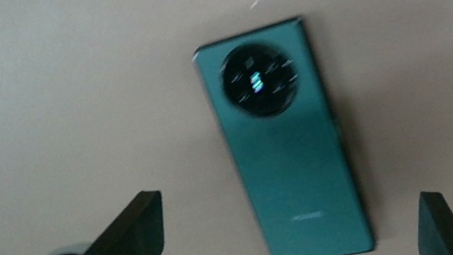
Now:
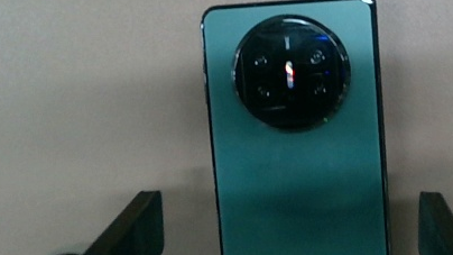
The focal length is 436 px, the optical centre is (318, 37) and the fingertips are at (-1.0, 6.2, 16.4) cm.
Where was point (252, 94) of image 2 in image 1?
[237, 98]
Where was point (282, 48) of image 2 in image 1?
[249, 64]
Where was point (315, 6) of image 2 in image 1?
[264, 32]
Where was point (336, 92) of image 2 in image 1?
[291, 86]
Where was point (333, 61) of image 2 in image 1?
[284, 66]
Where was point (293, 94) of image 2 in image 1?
[262, 94]
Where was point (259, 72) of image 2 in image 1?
[238, 83]
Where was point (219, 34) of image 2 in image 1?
[207, 63]
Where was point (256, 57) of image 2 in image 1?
[234, 74]
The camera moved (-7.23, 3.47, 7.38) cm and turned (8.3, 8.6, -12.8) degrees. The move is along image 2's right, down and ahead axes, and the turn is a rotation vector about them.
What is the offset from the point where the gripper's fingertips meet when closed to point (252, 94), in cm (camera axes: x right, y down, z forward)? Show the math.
Same point in image 1: (237, 98)
Lens distortion: small
Corrected for the turn = (237, 98) rotated by (-8.3, -8.6, 12.8) degrees = (144, 139)
Shift in x = 144 - 252 = -108 px
Pixels from centre = 144 - 318 = -174 px
Depth = (focal length * move right - pixels from centre * move ahead) / shift = (436 * (-7.23) - (-174) * 7.38) / (-108) = (-3152.28 - (-1284.12)) / (-108) = -1868.16 / (-108) = 17.3 cm
Right of the camera = (x - centre x) * depth / focal length = (252 - 318) * 17.3 / 436 = -2.6 cm
Down from the camera = (y - centre y) * depth / focal length = (94 - 37) * 17.3 / 436 = 2.3 cm
Offset = (right, down, depth) - fingertips = (-2.6, 2.3, 17.3) - (-1.0, 6.2, 16.4) = (-1.6, -3.9, 0.9) cm
Between the fingers? no
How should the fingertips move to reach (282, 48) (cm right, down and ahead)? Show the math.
Same point in image 1: (249, 64)
Lens distortion: small
Corrected for the turn = (249, 64) rotated by (-8.3, -8.6, 12.8) degrees = (166, 106)
Shift in x = 166 - 282 = -116 px
Pixels from centre = 166 - 318 = -152 px
Depth = (focal length * move right - pixels from centre * move ahead) / shift = (436 * (-7.23) - (-152) * 7.38) / (-116) = (-3152.28 - (-1121.76)) / (-116) = -2030.52 / (-116) = 17.5 cm
Right of the camera = (x - centre x) * depth / focal length = (282 - 318) * 17.5 / 436 = -1.4 cm
Down from the camera = (y - centre y) * depth / focal length = (48 - 37) * 17.5 / 436 = 0.4 cm
Offset = (right, down, depth) - fingertips = (-1.4, 0.4, 17.5) - (-1.0, 6.2, 16.4) = (-0.4, -5.8, 1.1) cm
Between the fingers? no
